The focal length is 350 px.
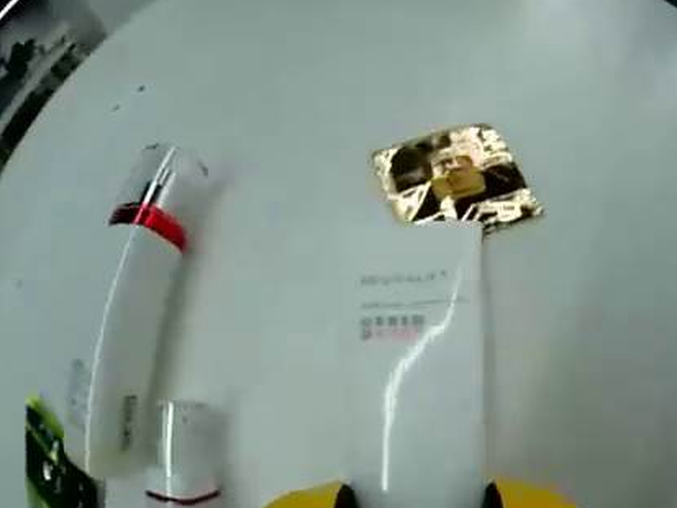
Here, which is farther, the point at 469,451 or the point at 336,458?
the point at 336,458

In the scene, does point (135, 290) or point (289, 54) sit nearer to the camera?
point (135, 290)

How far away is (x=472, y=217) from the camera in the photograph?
0.143 m

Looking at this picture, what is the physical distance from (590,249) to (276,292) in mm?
144

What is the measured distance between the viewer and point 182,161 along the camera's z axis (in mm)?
176

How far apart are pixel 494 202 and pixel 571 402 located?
0.093 metres

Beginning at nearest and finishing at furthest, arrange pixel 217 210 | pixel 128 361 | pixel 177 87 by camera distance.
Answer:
1. pixel 128 361
2. pixel 217 210
3. pixel 177 87

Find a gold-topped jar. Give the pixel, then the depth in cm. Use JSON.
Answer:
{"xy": [454, 179], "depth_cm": 15.3}

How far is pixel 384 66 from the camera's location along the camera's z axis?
0.205 m

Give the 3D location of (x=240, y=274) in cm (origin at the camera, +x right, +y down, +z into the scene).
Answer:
(-4.7, 0.8, 16.3)

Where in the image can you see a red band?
[159, 226]

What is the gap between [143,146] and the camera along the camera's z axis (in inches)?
9.46

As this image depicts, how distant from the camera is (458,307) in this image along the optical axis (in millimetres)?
108

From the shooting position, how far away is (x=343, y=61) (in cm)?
21.7

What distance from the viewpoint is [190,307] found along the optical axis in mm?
164

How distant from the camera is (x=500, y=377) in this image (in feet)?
0.379

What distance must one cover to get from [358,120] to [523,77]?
10.9cm

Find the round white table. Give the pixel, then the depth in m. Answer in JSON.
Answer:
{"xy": [638, 243], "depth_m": 0.121}

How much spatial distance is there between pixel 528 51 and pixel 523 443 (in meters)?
0.247

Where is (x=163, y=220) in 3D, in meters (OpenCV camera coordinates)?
(-0.090, -0.021, 0.163)

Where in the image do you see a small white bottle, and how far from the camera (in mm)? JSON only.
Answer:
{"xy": [179, 467], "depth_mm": 113}
